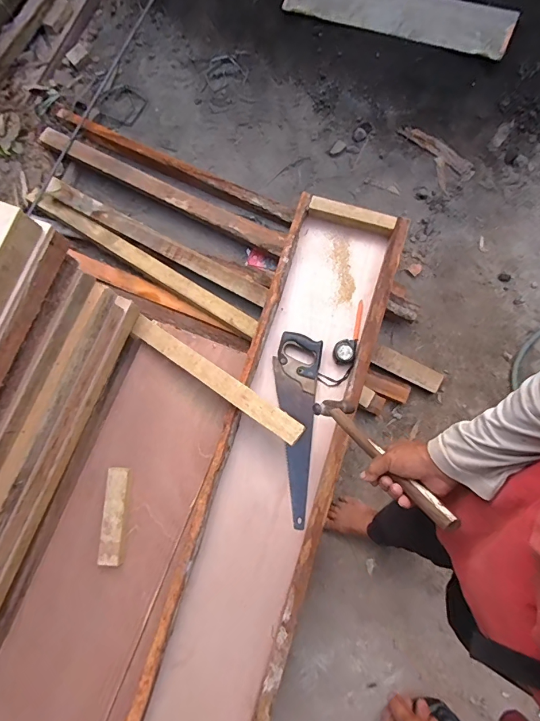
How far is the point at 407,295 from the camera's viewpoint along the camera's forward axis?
1319mm

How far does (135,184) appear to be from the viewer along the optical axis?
138.4 cm

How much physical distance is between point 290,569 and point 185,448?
411 millimetres

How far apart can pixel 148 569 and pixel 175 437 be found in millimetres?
336

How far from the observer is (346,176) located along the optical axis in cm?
142.8

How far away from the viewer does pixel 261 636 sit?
1007 mm

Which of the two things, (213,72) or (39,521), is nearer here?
(39,521)

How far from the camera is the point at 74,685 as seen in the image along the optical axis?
1067mm

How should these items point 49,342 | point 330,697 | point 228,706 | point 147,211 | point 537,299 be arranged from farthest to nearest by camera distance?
1. point 147,211
2. point 537,299
3. point 330,697
4. point 228,706
5. point 49,342

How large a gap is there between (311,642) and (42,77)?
214.0 centimetres

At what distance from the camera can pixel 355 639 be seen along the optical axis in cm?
113.6

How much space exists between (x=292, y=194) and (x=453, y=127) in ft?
1.950

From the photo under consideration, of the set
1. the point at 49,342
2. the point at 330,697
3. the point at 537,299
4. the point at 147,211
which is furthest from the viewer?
the point at 147,211

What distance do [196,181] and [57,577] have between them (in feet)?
4.211

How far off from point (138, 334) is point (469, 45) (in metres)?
1.426

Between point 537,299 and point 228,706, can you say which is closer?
point 228,706

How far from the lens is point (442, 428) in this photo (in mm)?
1221

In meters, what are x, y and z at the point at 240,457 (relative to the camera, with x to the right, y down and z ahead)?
(-0.077, 0.255, 1.064)

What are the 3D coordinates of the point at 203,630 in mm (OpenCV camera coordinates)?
(-160, 646, 974)

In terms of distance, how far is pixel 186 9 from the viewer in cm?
159.3

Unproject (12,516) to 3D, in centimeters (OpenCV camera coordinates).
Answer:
(-56.4, 34.1, 89.3)

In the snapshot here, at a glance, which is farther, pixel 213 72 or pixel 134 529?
pixel 213 72

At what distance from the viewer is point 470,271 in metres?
1.351
